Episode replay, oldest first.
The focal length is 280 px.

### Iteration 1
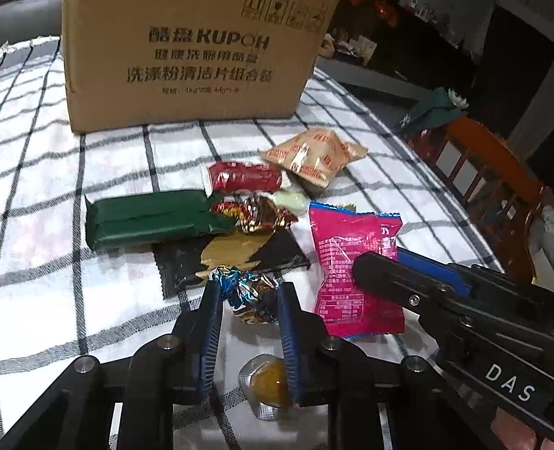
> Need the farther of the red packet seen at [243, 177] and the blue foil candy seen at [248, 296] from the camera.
red packet
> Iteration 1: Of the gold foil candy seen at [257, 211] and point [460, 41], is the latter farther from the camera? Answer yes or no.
yes

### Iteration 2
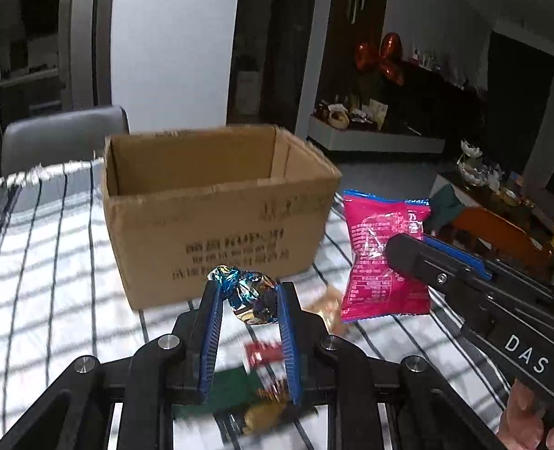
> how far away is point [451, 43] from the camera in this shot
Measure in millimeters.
2604
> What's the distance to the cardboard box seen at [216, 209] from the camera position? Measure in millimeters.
235
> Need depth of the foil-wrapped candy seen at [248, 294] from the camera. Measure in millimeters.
115

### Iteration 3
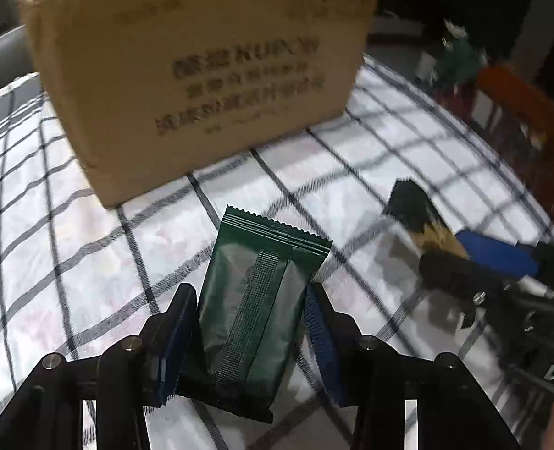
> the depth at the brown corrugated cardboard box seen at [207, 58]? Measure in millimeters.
131
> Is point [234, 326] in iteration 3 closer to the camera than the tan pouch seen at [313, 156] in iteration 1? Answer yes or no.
yes

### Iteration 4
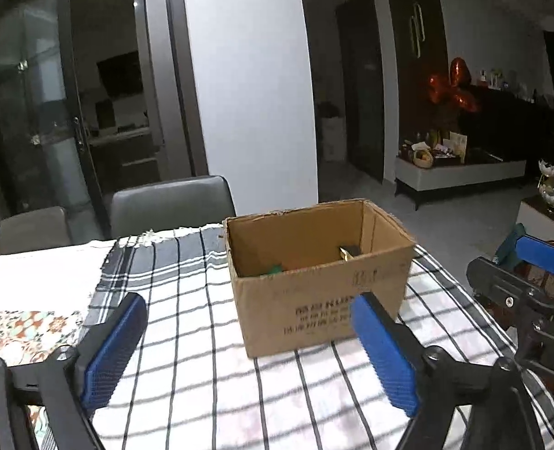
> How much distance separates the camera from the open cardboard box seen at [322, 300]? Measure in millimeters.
325
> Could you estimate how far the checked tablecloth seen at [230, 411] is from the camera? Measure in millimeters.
287
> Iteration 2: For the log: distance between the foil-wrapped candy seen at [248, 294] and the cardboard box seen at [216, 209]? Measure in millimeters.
133
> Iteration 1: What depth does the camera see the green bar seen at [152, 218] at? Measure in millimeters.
146
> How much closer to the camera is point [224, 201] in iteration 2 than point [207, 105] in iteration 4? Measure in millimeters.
1043
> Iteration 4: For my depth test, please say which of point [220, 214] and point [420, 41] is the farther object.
point [420, 41]
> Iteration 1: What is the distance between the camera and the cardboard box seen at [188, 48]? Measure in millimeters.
181
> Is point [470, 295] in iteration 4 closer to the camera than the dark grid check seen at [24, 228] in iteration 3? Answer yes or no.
no
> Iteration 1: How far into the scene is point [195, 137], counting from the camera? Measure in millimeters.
233
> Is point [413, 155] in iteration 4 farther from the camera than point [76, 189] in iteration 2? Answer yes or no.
yes
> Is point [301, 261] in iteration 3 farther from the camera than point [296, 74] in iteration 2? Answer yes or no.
no
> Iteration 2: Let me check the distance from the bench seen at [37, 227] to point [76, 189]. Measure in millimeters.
124
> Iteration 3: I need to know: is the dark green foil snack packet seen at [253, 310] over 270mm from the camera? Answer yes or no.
no
